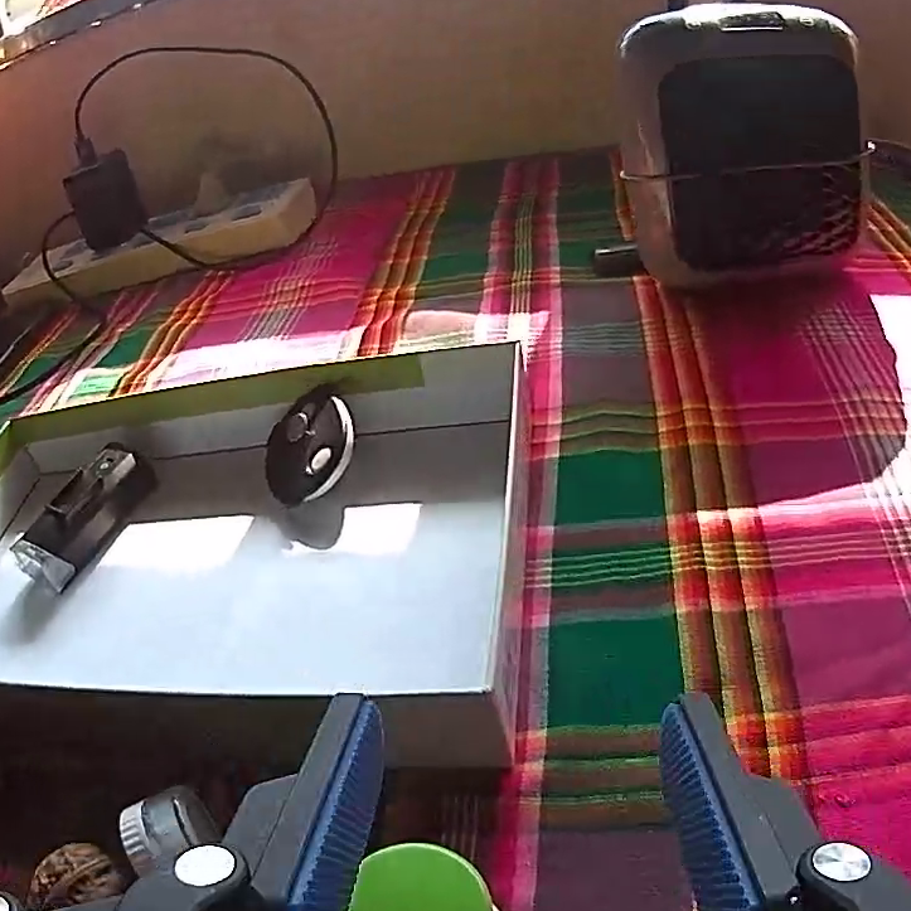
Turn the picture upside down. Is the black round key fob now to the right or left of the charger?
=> Left
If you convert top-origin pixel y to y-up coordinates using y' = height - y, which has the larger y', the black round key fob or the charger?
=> The charger
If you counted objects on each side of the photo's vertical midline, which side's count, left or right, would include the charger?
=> Left
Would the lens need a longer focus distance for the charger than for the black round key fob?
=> Yes
